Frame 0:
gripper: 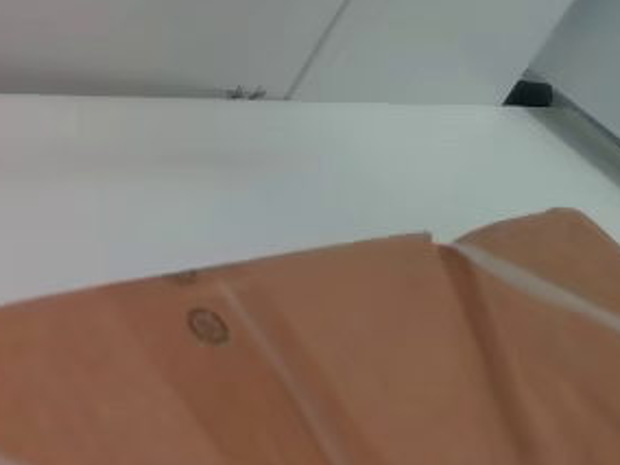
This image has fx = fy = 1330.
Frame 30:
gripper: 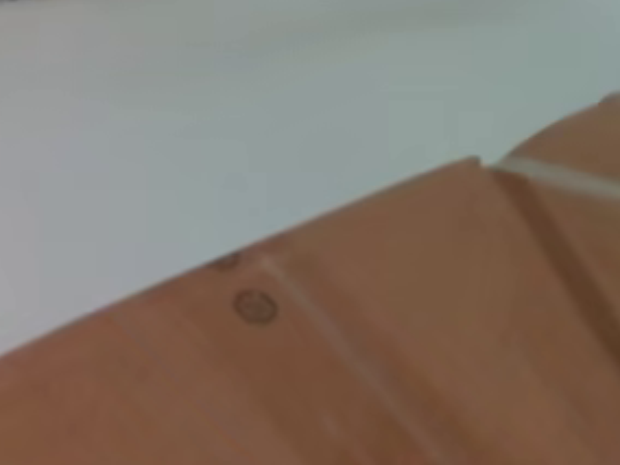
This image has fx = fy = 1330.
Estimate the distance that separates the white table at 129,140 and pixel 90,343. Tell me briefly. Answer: Best guess: 12.5 cm.
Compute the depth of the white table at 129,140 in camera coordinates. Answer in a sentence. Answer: I'd say 51.1 cm.
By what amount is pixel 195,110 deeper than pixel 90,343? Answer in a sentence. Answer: Depth difference is 13.4 cm.
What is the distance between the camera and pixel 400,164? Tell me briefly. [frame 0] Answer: Somewhere near 89.2 cm.
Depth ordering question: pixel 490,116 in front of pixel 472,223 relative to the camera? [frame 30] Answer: No
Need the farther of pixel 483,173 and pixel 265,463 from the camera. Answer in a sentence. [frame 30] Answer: Pixel 483,173 sits farther back.
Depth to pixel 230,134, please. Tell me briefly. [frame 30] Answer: About 53.2 cm from the camera.
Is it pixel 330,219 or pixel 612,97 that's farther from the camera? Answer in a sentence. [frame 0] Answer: The more distant is pixel 612,97.
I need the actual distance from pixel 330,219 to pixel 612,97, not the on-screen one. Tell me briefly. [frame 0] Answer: About 44.6 cm, straight-line.
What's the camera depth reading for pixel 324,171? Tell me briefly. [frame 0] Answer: About 82.0 cm from the camera.
